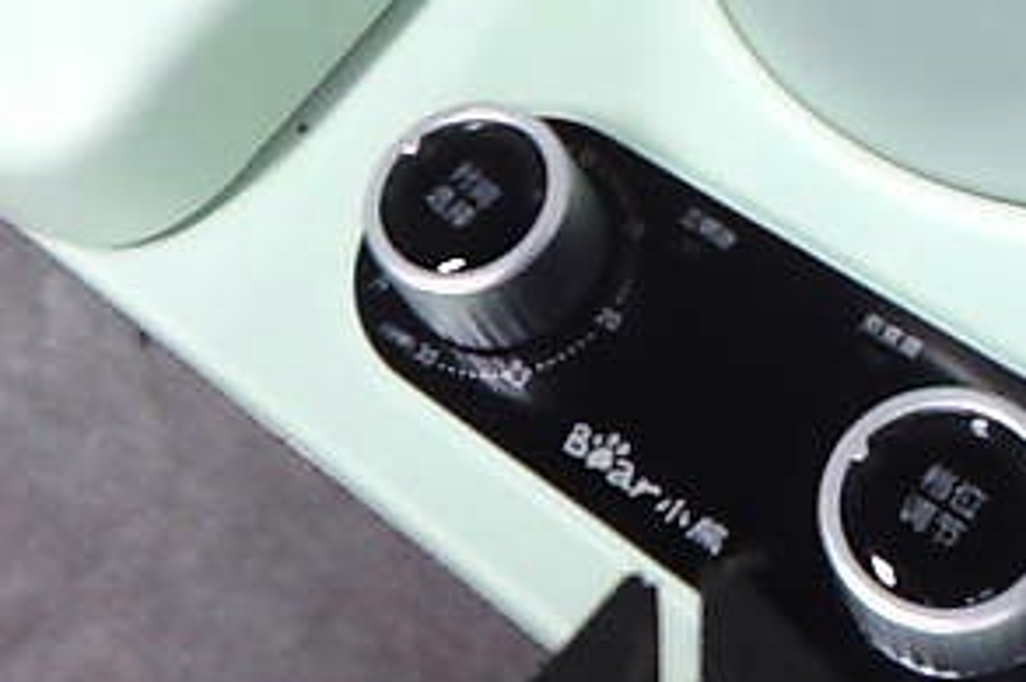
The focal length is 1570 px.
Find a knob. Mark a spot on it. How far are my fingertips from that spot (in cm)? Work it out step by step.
Where the fingertips would meet: at (684, 626), depth ≈ 12.3 cm
Knob: at (943, 498), depth ≈ 20.0 cm
Forward = object depth − fingertip depth = 20.0 − 12.3 = 7.7 cm
Right of the fingertips ≈ 3.3 cm
Down from the fingertips ≈ 0.2 cm
Distance = √(forward² + right² + down²) = √(7.7² + 3.3² + 0.2²) = 8.4 cm
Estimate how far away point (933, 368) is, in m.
0.228
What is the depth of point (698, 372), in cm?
23.6
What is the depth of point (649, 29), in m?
0.268
